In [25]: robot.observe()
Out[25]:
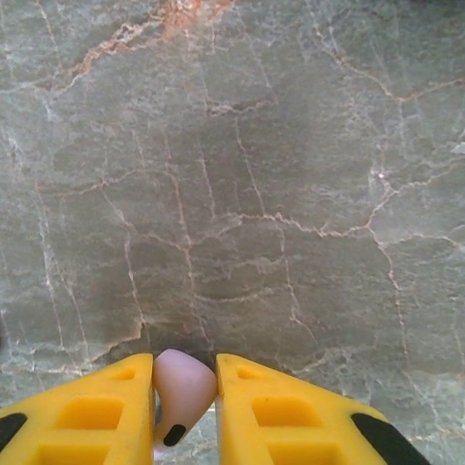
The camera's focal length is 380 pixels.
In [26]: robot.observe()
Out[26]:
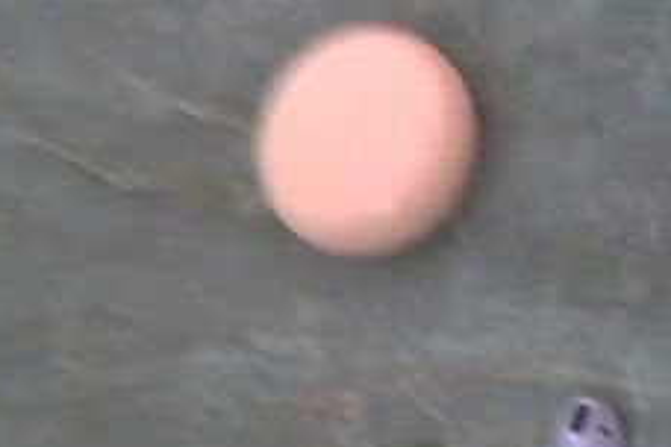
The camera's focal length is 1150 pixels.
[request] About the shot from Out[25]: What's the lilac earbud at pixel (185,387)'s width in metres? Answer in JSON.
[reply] {"estimate_m": 0.012}
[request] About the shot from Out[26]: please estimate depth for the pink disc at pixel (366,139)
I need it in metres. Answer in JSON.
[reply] {"estimate_m": 0.239}
